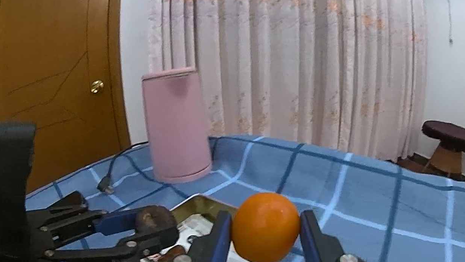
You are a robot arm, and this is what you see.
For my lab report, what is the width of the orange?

1.3 inches

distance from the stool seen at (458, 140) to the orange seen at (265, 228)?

80.5 inches

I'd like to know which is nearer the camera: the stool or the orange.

The orange

